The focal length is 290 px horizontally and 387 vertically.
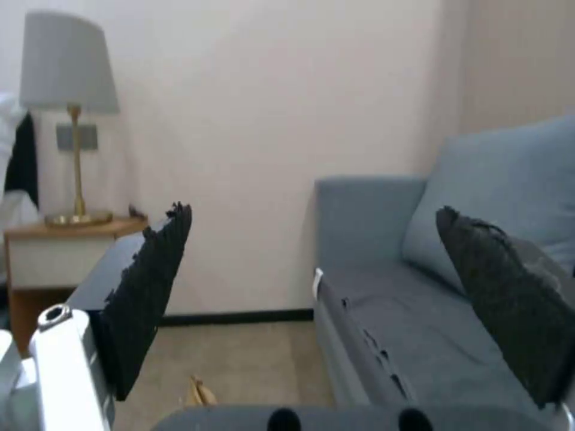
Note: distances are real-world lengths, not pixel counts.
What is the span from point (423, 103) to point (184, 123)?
121.4cm

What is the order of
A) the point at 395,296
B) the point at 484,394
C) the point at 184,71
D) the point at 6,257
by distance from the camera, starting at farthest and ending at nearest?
the point at 184,71
the point at 6,257
the point at 395,296
the point at 484,394

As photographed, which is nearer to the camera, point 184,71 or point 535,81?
point 535,81

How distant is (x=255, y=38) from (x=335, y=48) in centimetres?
39.6

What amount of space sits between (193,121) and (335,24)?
30.79 inches

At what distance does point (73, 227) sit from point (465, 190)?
4.798 feet

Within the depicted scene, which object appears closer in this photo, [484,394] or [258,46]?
[484,394]

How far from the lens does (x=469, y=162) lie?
1078mm

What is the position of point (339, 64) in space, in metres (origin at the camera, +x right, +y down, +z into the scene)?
(0.254, -0.570, 1.450)

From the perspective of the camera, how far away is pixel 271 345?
1.35m

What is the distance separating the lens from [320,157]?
149.0cm

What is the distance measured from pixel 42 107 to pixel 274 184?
97.3 centimetres

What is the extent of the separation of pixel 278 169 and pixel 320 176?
0.22 meters

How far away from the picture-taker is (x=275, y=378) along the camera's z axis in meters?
1.15

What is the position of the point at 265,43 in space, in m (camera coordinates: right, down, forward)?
(-0.116, -0.633, 1.408)

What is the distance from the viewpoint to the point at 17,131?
1282 millimetres

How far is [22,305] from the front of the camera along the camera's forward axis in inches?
44.16

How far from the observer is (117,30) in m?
1.34

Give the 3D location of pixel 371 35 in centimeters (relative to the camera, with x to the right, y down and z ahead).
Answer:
(41.2, -68.0, 144.7)

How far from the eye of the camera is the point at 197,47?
1385mm

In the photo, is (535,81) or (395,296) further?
(535,81)

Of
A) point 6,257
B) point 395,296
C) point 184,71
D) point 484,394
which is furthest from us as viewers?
point 184,71

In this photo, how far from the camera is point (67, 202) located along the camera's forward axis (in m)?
1.39
